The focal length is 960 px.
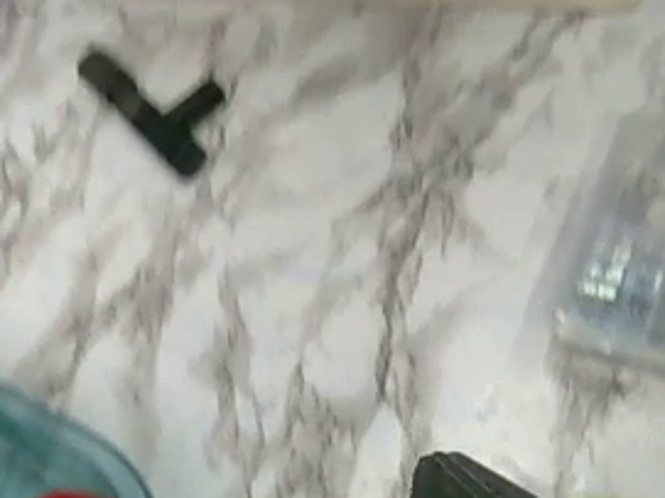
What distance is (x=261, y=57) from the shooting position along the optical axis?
689 millimetres

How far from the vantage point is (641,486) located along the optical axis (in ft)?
1.66

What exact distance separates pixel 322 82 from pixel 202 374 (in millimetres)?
220

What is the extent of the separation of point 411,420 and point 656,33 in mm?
290

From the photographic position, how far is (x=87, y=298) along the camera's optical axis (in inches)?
24.22

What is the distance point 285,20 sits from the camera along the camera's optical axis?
0.70m

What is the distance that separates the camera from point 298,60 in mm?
682

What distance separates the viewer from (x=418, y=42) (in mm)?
670

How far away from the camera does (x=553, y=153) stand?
2.007ft

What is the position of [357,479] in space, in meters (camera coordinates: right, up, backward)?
(0.013, -0.127, -0.529)

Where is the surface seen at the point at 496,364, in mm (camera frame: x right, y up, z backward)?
(89, -65, -551)

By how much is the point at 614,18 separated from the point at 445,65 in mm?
105

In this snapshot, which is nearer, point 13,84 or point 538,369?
point 538,369

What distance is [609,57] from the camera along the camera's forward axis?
640 millimetres

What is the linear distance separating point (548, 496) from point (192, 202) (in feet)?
0.95

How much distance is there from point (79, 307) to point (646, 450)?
345 mm

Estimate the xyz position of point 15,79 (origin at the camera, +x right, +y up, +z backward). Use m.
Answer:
(-0.242, 0.130, -0.723)

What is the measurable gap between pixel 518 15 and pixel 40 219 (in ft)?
1.13

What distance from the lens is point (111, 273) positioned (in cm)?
62.2
